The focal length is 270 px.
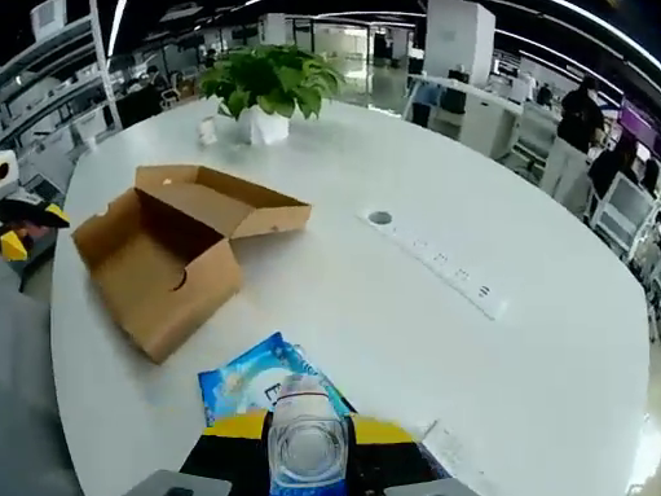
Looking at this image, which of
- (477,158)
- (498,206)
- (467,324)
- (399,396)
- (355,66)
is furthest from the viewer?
(355,66)

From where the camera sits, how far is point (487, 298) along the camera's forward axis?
35.5 centimetres

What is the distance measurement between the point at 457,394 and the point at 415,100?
13.401 feet

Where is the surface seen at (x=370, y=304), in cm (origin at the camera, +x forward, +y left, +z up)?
(34.0, -5.2, -7.2)

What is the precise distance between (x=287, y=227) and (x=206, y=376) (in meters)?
0.232

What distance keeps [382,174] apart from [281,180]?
0.224 metres

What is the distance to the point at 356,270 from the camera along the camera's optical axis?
0.384 m

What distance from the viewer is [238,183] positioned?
1.575 ft

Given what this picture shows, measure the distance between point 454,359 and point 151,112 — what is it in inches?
125.26

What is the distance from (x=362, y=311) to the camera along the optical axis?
333 mm

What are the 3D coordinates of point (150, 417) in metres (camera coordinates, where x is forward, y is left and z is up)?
(0.209, 0.197, -0.181)

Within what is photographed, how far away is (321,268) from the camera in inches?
15.10

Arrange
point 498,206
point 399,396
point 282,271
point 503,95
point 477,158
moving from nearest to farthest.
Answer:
1. point 399,396
2. point 282,271
3. point 498,206
4. point 477,158
5. point 503,95

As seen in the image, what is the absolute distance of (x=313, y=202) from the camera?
0.505 m

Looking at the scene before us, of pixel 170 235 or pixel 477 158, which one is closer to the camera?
pixel 170 235

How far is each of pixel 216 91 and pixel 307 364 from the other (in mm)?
693

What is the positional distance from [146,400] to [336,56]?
6.382m

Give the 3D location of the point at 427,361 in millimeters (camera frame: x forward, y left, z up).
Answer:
(284, -115, -128)

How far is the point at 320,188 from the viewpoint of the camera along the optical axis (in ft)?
1.777

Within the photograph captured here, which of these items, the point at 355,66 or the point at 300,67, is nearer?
the point at 300,67

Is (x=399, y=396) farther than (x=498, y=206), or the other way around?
(x=498, y=206)

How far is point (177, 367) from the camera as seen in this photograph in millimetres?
261

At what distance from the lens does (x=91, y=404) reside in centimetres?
20.0
